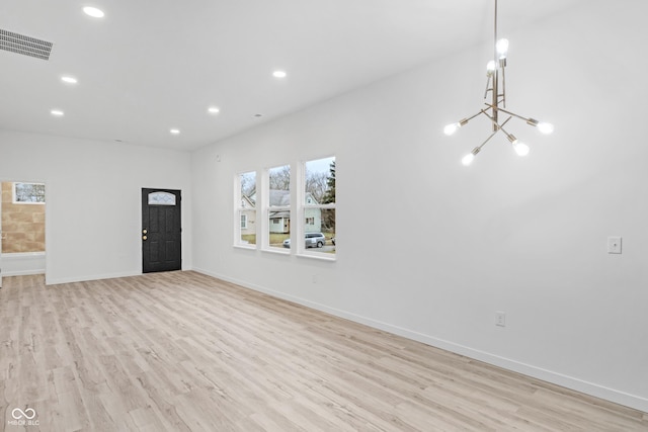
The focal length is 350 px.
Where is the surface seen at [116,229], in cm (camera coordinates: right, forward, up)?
(-443, 742, -28)

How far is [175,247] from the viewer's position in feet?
26.8

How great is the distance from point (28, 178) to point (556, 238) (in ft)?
27.3

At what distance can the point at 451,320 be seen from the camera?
11.1 ft

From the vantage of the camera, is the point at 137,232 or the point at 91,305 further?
the point at 137,232

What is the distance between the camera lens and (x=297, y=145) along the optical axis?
5.21 meters

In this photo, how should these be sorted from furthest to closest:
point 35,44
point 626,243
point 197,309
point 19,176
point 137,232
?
point 137,232, point 19,176, point 197,309, point 35,44, point 626,243

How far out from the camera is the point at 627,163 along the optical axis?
2436mm

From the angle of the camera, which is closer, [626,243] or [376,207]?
[626,243]

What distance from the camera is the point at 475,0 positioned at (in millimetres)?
2533

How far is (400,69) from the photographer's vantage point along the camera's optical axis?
371cm

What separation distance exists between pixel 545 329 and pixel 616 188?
119cm

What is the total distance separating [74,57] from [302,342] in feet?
12.0

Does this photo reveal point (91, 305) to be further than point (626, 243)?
Yes

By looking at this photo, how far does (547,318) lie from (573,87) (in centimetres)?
182

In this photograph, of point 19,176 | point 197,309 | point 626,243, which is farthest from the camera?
point 19,176

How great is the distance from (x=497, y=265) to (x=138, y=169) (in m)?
7.43

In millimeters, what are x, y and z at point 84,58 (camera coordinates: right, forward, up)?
(-2369, 3428, 1563)

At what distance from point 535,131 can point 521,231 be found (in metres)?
0.83

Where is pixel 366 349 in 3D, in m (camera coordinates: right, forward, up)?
(0.42, 3.42, -1.32)

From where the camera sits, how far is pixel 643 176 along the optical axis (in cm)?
237

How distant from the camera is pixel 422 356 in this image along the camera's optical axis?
3260 millimetres

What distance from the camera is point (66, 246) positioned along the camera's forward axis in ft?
22.5
